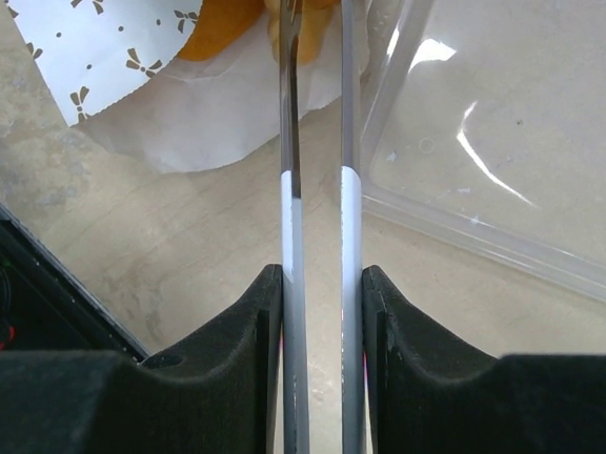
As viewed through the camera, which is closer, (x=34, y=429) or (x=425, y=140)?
(x=34, y=429)

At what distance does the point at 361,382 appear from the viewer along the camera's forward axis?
12.8cm

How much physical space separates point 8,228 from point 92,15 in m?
0.218

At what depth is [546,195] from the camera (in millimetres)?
294

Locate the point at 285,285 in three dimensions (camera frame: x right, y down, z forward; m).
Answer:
(-0.005, 0.017, 0.136)

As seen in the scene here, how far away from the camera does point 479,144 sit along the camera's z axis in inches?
11.89

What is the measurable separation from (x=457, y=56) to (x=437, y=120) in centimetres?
4.6

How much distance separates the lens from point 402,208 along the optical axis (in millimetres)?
311

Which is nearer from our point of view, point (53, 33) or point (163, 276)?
point (53, 33)

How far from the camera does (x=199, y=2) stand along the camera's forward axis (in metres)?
0.191

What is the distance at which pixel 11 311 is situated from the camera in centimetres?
34.8

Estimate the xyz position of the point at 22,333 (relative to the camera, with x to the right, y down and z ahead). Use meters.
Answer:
(-0.209, 0.080, 0.349)

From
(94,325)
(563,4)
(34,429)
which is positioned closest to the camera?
(34,429)

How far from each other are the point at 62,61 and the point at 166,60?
5.2 cm

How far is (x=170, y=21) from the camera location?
202mm

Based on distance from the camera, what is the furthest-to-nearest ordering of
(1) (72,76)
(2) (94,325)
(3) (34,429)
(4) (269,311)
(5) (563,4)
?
(2) (94,325), (5) (563,4), (1) (72,76), (4) (269,311), (3) (34,429)

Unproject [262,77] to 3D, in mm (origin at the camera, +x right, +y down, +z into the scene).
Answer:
(-28, -107, 327)

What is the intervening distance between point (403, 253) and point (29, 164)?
0.956 feet

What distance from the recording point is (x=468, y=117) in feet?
0.995

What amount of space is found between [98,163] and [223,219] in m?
0.107

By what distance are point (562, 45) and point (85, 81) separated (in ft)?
0.952

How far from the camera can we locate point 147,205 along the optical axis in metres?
0.343

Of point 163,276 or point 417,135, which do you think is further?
point 163,276
